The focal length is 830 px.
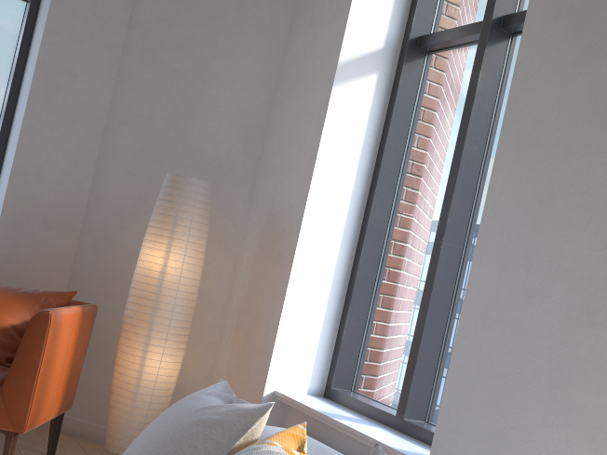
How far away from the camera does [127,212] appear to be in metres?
4.82

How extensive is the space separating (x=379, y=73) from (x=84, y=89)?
1773 mm

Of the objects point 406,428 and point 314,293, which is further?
point 314,293

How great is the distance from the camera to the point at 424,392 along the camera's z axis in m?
3.62

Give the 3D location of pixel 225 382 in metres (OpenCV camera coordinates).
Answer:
(-0.22, 0.45, 2.36)

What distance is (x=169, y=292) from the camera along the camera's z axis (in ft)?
13.6

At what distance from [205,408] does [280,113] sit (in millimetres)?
2753

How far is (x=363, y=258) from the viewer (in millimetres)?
4174

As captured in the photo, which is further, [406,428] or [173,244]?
[173,244]

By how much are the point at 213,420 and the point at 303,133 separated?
250 centimetres

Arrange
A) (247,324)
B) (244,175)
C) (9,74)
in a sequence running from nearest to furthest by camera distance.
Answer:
(247,324) < (244,175) < (9,74)

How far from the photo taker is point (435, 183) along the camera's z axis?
398 cm

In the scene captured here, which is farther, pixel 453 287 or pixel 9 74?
pixel 9 74

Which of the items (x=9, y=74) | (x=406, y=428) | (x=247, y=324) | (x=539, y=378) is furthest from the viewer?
(x=9, y=74)

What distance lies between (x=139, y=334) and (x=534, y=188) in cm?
222

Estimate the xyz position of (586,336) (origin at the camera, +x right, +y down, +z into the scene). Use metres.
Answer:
(0.83, 0.32, 2.39)

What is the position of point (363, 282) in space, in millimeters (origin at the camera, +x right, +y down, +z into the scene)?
(305, 280, 4179)

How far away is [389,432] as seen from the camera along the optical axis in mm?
3509

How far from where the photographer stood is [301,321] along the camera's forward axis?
13.4ft

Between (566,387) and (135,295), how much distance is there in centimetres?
241

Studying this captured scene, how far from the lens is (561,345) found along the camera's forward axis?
247 cm

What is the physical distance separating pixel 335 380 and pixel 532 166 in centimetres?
179

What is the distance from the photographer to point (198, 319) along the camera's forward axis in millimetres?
4625
